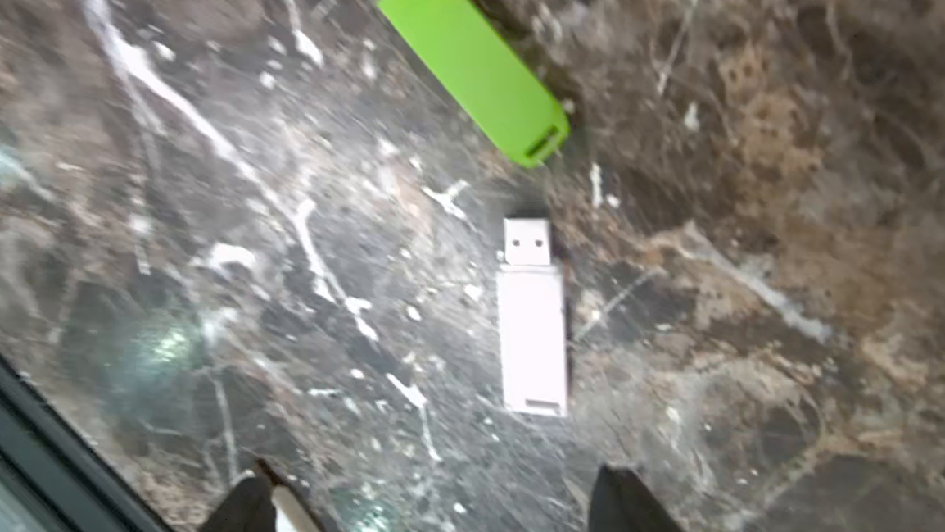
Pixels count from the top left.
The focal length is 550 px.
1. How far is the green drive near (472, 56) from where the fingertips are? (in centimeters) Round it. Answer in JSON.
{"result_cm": 9}
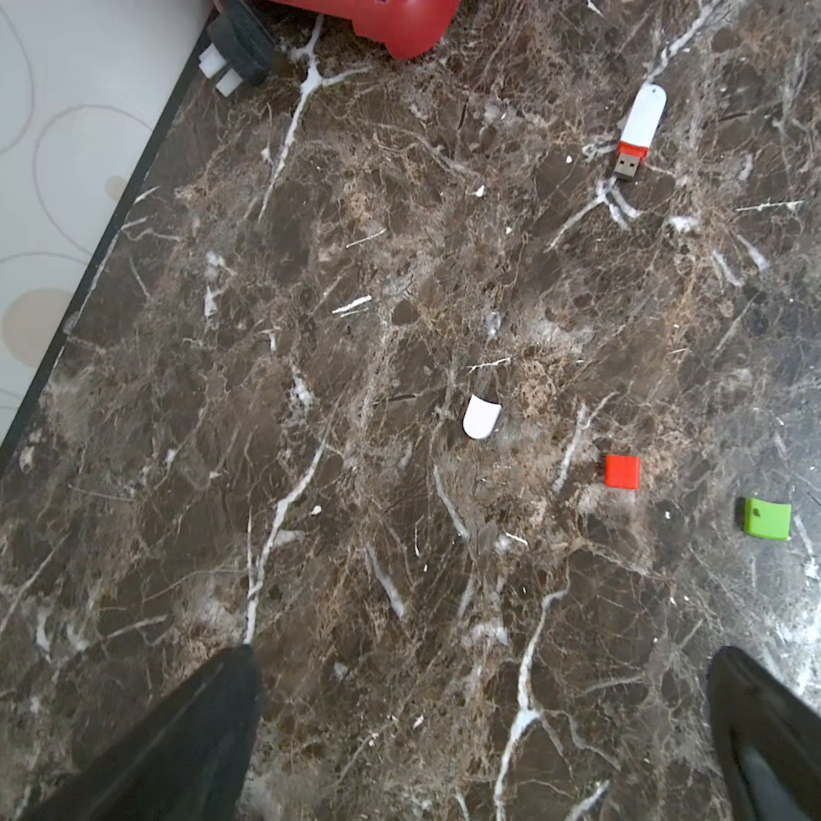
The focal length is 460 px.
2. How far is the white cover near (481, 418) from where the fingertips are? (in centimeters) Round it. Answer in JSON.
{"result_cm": 17}
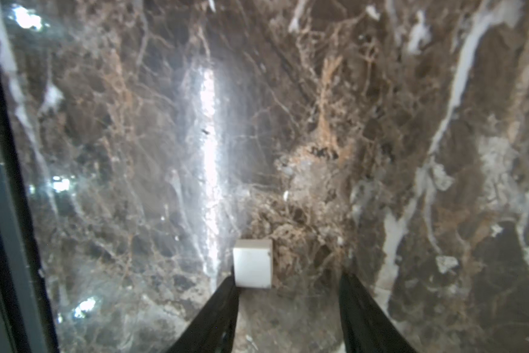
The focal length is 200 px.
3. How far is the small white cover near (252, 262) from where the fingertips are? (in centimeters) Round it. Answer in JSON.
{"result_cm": 2}
